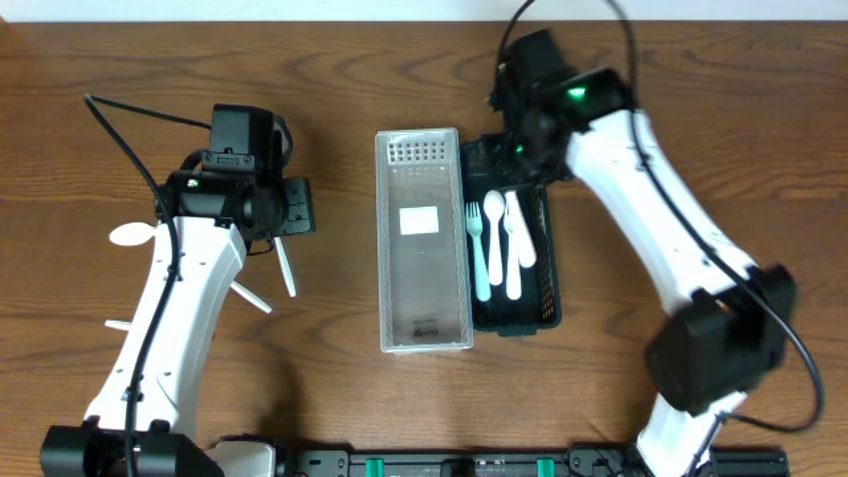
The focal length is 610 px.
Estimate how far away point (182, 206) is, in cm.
51.0
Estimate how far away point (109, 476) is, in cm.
44.2
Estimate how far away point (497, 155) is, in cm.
71.7
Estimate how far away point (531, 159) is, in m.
0.668
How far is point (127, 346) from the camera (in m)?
0.438
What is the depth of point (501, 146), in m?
0.720
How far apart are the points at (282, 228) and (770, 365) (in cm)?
50.6
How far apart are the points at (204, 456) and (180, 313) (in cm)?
10.6
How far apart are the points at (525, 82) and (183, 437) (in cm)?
45.7
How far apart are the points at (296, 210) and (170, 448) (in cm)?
35.3
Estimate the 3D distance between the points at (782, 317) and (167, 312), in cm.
46.3
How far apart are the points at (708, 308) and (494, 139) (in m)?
0.348
